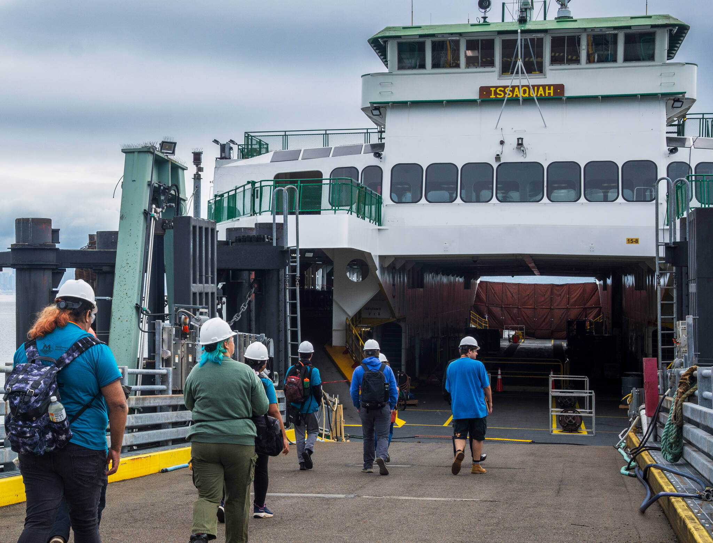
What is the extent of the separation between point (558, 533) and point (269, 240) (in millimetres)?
12124

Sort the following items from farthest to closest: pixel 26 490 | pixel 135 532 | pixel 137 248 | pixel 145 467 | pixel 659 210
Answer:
pixel 659 210 → pixel 137 248 → pixel 145 467 → pixel 135 532 → pixel 26 490

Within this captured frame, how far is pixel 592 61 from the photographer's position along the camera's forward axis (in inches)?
803

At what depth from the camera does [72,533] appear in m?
5.80

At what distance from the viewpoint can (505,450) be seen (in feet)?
40.0

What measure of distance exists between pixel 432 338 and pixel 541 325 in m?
21.5

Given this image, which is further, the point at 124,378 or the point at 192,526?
the point at 124,378

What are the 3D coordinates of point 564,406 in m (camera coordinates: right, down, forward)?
(5.06, 3.29, 18.98)

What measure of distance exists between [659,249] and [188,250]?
10.6m

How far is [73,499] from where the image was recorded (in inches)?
154

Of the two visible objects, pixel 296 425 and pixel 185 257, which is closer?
pixel 296 425

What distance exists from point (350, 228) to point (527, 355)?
77.9ft

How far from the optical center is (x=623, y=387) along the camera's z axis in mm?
18016

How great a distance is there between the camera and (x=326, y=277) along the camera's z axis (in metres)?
35.8

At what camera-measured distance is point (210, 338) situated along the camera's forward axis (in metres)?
4.81

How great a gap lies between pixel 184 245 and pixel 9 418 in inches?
329

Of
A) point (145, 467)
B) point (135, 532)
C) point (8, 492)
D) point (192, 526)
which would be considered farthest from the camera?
point (145, 467)

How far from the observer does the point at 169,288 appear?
1280 cm

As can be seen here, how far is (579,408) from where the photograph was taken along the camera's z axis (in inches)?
815

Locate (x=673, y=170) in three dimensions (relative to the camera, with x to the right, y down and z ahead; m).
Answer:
(7.96, -2.52, 19.53)

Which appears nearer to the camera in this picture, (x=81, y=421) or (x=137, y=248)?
(x=81, y=421)

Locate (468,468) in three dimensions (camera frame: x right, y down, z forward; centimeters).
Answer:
(133, 233, 921)

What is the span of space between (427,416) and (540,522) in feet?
44.8
